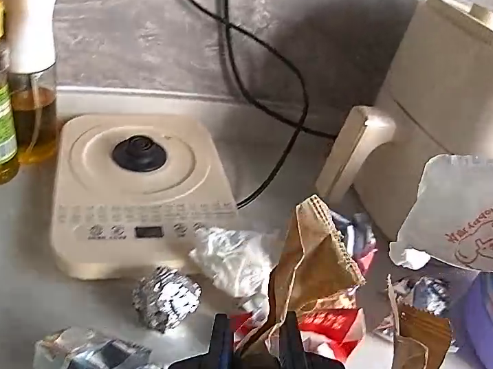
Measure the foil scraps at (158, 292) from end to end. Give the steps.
Actual size ≈ 4.3 cm
Edges: (143, 278), (185, 319)
Apparent size = √((185 - 143)² + (319 - 278)²) = 59 px
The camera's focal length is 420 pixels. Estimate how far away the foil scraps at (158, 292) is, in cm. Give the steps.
Depth = focal length · actual size / apparent size = 420 · 4.3 / 59 = 30.6 cm
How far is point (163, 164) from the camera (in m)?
0.419
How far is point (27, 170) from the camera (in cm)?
40.7
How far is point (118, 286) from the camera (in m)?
0.336
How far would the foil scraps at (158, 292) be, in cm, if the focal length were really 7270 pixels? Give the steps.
Depth = focal length · actual size / apparent size = 7270 · 4.3 / 59 = 529.8 cm
